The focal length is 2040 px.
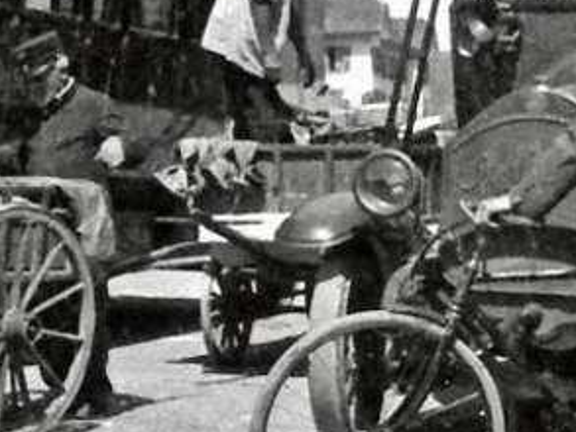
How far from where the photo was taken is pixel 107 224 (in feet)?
28.7

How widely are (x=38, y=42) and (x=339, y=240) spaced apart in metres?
1.93

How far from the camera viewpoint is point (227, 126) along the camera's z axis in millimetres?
13444

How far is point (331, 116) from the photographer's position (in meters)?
12.7

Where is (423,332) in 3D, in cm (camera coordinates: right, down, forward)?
(41, 36, 627)

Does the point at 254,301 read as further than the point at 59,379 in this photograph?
Yes

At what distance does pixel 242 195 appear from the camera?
10.1 meters

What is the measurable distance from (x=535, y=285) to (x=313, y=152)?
3.32m

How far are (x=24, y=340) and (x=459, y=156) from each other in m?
1.91

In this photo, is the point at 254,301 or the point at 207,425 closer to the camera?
the point at 207,425

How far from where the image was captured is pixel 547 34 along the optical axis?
8.71m

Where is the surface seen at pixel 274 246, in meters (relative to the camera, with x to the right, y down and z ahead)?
(-0.06, 0.13, 8.60)

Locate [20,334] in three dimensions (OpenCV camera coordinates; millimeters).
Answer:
(-1069, 475, 8177)

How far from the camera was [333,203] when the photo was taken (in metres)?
8.17

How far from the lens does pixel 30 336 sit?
27.3ft

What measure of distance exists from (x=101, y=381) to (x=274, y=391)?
3013 millimetres

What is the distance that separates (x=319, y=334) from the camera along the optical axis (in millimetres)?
6128

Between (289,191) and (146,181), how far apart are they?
1.19 metres

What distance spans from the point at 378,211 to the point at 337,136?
14.7ft

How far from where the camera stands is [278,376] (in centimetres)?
614
